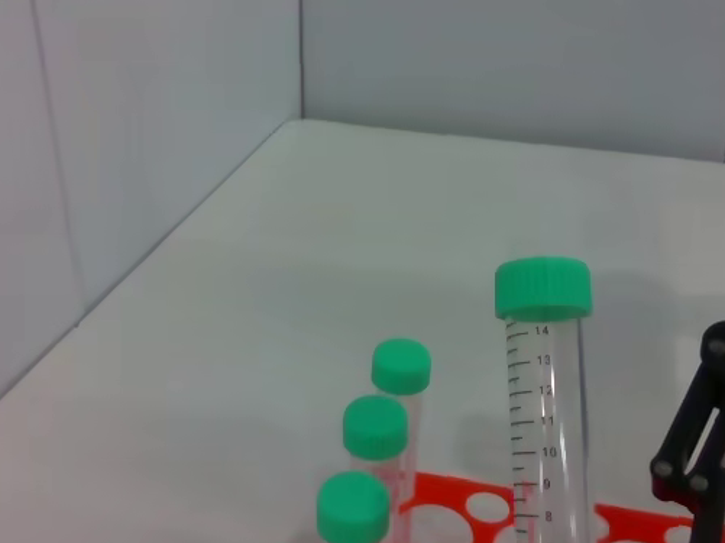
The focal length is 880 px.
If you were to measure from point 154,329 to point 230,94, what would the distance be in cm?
22.6

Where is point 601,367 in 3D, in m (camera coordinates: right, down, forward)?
(0.133, 0.053, 0.497)

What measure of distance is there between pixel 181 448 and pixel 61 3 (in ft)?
0.747

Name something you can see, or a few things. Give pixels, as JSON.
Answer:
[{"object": "tube", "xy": [549, 446]}]

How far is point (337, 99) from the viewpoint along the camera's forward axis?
805 mm

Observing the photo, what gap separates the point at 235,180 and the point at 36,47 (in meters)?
0.271

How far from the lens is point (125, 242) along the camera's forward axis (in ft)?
1.805

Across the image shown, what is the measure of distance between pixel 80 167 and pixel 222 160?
195 mm

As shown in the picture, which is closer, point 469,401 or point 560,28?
point 469,401

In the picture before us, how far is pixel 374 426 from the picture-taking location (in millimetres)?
272

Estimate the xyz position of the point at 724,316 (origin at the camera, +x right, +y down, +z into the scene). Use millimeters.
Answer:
(220, 27, 546)

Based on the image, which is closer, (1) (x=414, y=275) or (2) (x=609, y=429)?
(2) (x=609, y=429)

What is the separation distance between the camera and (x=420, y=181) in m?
0.703

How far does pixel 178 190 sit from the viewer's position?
1.999 ft

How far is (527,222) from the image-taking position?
648mm

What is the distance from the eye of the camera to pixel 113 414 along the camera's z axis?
1.462 feet

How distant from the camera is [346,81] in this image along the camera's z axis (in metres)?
0.795
